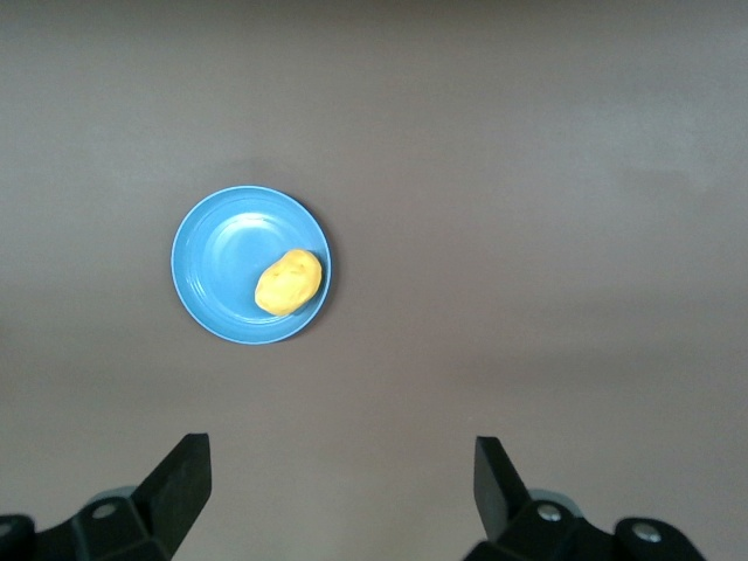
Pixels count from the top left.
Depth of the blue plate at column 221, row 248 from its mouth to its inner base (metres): 0.017
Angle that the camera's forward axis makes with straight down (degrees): 8
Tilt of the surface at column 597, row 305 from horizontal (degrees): 0
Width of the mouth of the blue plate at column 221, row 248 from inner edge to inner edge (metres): 0.188
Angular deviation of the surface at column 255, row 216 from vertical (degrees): 82
